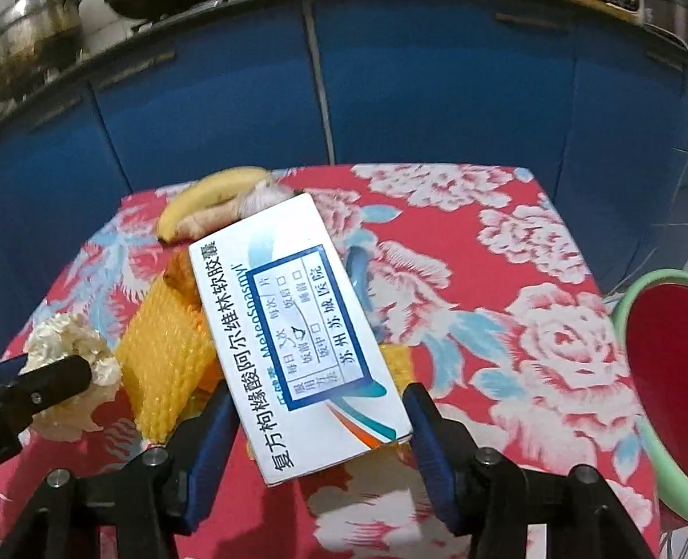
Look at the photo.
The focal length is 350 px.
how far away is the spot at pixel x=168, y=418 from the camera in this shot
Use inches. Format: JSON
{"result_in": 6.6}

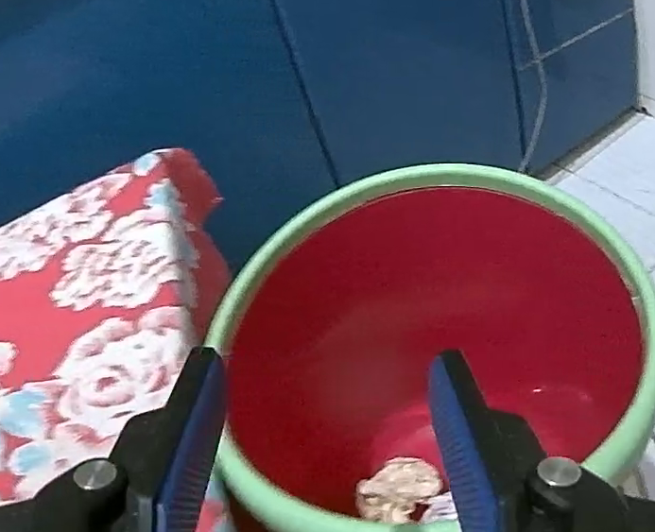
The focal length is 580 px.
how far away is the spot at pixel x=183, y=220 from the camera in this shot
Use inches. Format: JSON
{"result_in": 17.3}

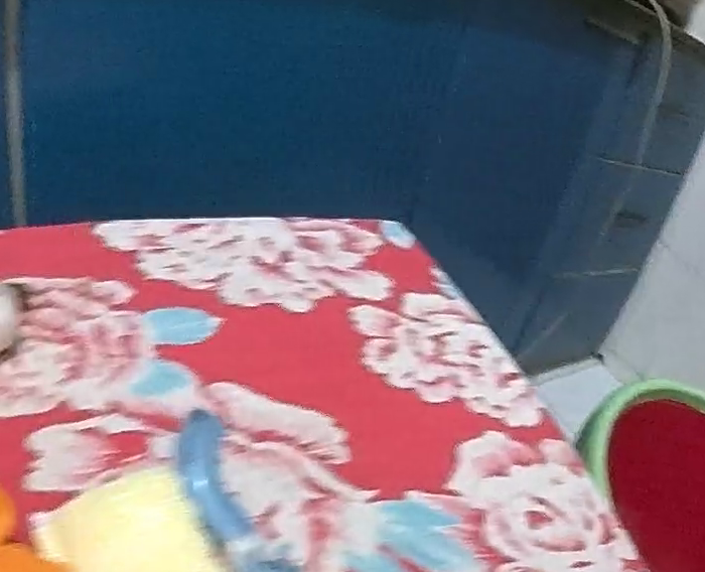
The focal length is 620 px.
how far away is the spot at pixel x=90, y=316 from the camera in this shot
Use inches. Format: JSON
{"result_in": 11.8}

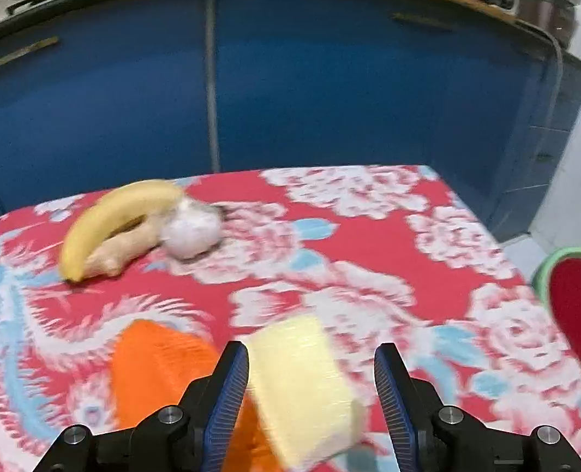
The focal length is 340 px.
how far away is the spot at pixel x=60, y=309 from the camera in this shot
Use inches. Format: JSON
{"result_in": 8.8}

